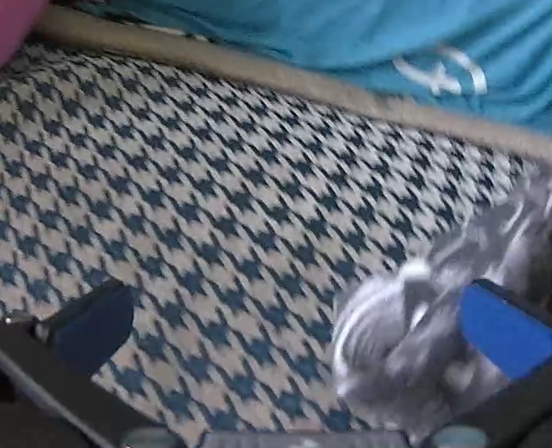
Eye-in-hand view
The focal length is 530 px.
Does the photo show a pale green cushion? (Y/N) N
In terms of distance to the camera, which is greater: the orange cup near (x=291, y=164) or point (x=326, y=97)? not visible
Where in the image can you see a houndstooth bedcover? (x=122, y=184)
What's the camera depth reading for point (x=495, y=139)? [cm] Digits only. 38.2
